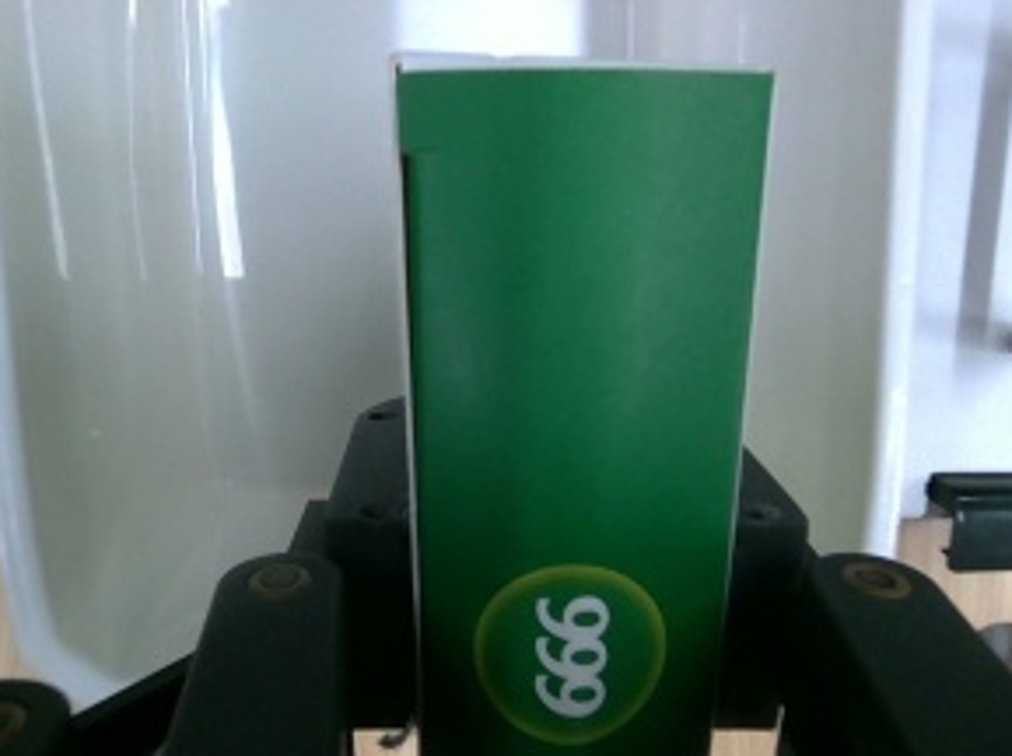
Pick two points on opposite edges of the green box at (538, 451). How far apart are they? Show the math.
Physical size ≈ 2.9 cm
Endpoints: (414, 451), (737, 451)
Apparent size = 737 − 414 = 323 px
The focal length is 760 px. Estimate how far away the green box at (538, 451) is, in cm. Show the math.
Depth = focal length × physical size ÷ apparent size = 760 × 2.9 ÷ 323 = 6.8 cm
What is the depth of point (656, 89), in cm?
6.1
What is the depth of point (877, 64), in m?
0.151
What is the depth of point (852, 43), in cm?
15.8
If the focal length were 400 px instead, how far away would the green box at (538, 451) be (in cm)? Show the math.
Depth = focal length × physical size ÷ apparent size = 400 × 2.9 ÷ 323 = 3.6 cm
